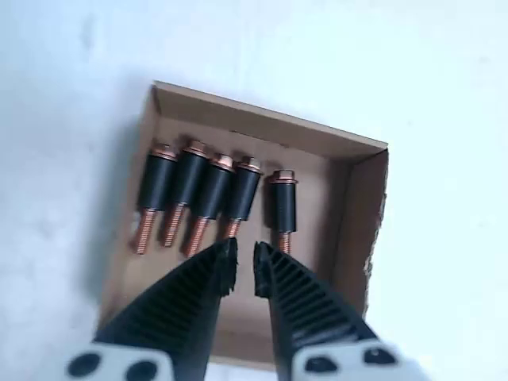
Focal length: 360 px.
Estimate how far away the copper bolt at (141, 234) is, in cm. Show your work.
Physical size ≈ 3.1 cm
Opposite edges: (137, 253), (149, 208)
Size in pixels = sqrt((149 - 137)^2 + (253 - 208)^2) = 47 px
Distance = focal length * physical size / size in pixels = 360 * 3.1 / 47 = 23.7 cm
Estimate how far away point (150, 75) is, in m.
0.247
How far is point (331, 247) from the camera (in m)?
0.262
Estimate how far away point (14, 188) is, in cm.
22.8
